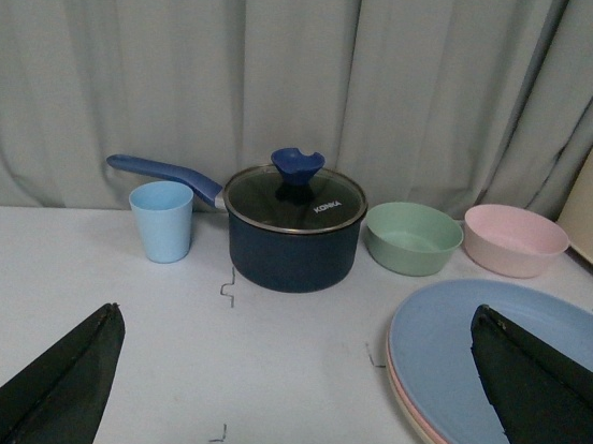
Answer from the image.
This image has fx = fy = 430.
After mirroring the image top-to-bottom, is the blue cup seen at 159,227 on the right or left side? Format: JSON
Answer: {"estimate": "left"}
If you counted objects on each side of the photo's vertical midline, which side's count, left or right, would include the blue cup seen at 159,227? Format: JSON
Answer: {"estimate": "left"}
